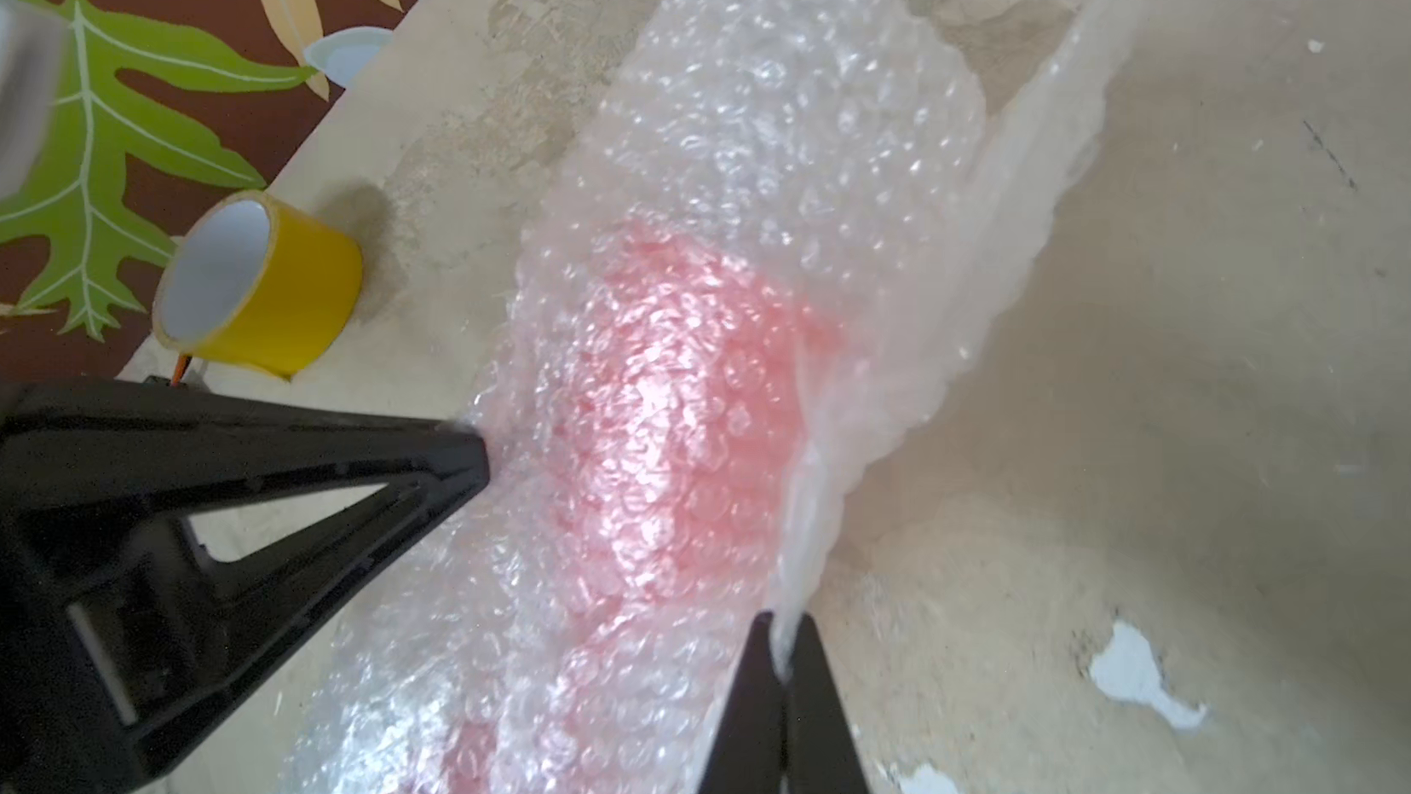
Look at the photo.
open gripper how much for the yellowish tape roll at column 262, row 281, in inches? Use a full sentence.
A grasp on the yellowish tape roll at column 262, row 281 requires a jaw opening of about 4.0 in.
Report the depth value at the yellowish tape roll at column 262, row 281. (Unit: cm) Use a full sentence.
The range from the camera to the yellowish tape roll at column 262, row 281 is 29.7 cm.
